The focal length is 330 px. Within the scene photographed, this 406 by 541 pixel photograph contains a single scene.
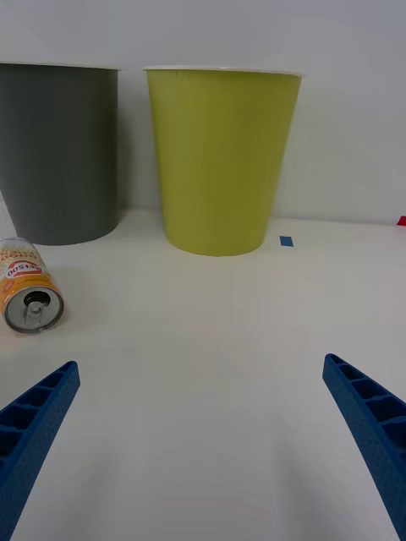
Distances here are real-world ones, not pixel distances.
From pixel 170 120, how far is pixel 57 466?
35.8cm

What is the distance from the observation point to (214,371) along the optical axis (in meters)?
0.283

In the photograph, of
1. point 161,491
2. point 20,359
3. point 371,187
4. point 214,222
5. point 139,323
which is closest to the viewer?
point 161,491

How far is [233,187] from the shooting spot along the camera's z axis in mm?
416

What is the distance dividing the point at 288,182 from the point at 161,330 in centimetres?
38.9

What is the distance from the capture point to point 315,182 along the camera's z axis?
0.583 m

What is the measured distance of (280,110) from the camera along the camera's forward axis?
0.383m

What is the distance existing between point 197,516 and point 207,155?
1.137 feet

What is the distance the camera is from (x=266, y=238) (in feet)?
1.747

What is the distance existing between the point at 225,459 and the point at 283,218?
0.474 meters

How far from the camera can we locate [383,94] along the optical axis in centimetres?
50.5

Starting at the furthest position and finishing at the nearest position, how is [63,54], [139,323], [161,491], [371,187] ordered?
[371,187]
[63,54]
[139,323]
[161,491]

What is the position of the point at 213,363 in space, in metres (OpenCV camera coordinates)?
(0.010, 0.081, 0.291)

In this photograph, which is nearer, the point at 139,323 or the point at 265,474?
the point at 265,474

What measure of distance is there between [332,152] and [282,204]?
0.386 ft

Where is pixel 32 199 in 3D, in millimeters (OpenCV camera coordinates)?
(-226, -96, 440)

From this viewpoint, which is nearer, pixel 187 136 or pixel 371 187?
pixel 187 136

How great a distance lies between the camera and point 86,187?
1.494 ft

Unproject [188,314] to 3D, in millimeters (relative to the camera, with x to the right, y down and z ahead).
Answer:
(-14, 46, 350)

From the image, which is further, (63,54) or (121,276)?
(63,54)

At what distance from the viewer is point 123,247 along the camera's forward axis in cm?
48.4

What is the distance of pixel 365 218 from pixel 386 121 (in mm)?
167

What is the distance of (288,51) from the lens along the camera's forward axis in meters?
0.483
